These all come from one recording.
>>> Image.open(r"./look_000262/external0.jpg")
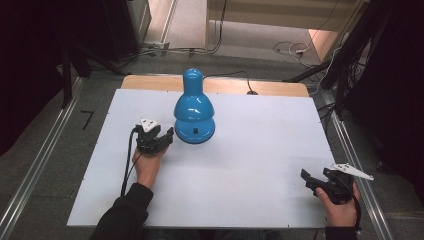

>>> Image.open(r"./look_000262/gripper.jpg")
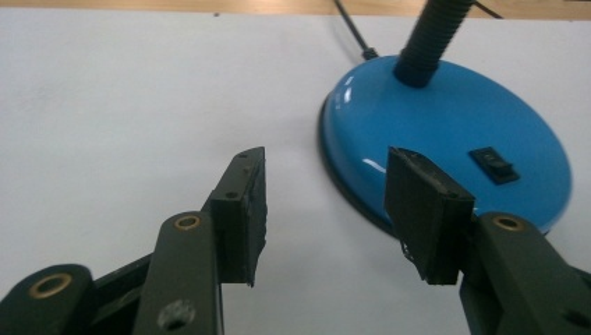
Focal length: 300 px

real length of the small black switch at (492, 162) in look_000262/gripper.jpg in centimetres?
about 2.0 cm

